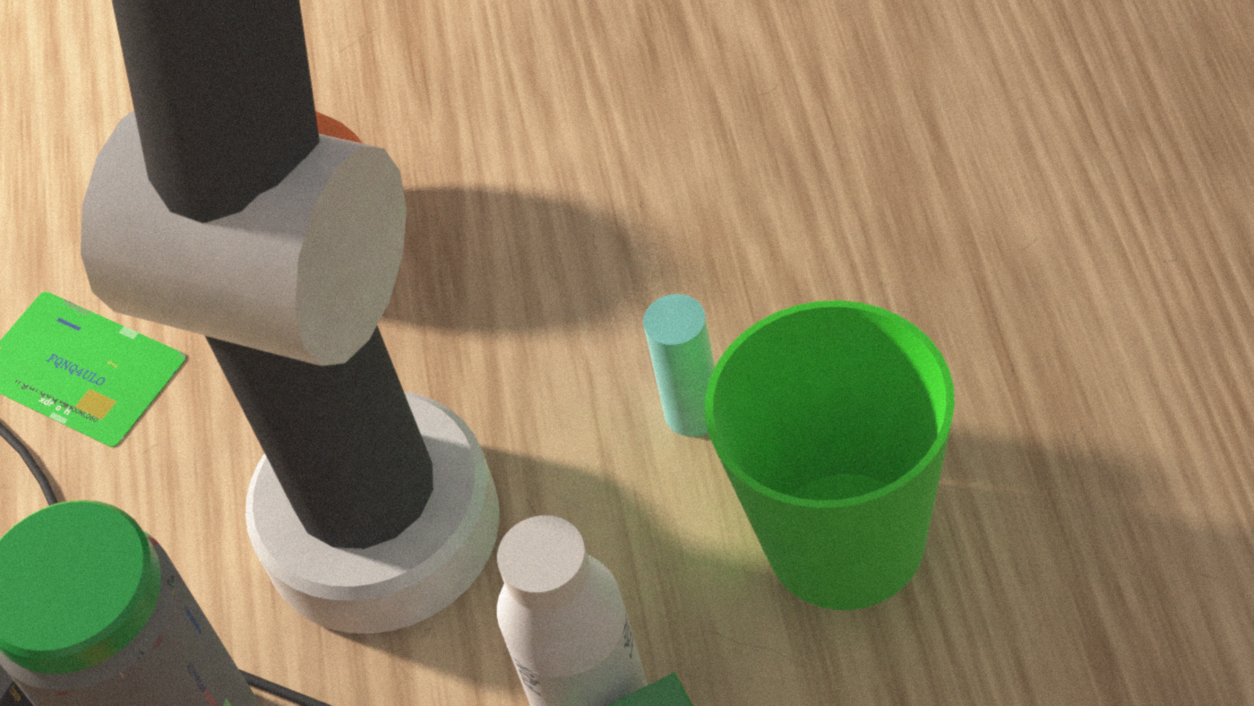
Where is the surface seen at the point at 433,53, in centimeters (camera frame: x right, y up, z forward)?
(-9.3, 14.4, 105.0)

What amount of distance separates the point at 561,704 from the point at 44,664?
182mm

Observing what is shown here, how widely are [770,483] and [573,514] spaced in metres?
0.085

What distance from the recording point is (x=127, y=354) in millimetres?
968

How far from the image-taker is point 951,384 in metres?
0.780

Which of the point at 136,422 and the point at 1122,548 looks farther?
the point at 136,422

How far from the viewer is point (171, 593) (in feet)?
2.448

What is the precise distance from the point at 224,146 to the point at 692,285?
31.0 centimetres

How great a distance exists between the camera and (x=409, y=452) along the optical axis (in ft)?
2.731

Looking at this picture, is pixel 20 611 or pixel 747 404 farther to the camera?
pixel 747 404

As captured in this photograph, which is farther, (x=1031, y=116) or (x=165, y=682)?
(x=1031, y=116)

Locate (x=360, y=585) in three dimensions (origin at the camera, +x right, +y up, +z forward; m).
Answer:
(-0.103, -0.090, 0.842)

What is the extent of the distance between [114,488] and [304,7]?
0.281 metres

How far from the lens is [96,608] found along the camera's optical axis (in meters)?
0.724

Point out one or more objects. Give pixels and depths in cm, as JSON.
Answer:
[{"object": "bottle", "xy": [564, 618], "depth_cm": 74.6}, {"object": "cup", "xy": [834, 439], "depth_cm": 86.1}]

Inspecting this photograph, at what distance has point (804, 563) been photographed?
2.658 ft

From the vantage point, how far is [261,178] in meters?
0.692

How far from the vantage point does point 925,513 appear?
0.805 m
